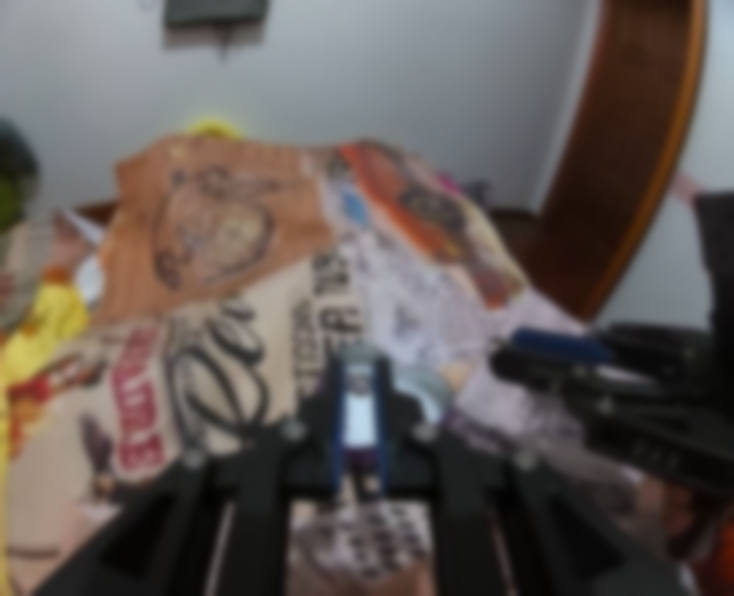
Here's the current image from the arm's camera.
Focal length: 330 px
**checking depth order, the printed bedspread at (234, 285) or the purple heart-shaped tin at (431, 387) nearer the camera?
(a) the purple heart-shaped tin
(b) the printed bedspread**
(a)

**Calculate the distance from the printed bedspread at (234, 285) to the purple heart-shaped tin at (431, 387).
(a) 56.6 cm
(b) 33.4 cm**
(b)

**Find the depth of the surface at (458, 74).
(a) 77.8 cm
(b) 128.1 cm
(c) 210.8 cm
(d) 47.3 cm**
(b)

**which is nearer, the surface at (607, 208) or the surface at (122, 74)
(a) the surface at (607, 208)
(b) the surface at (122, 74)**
(b)

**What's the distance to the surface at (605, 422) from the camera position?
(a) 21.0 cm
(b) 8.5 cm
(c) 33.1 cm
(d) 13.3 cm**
(b)

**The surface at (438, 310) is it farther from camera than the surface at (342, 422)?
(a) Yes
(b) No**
(a)

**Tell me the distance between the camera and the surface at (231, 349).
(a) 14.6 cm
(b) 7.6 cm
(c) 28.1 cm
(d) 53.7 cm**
(c)

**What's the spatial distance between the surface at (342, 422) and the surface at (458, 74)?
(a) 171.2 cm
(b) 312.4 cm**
(a)

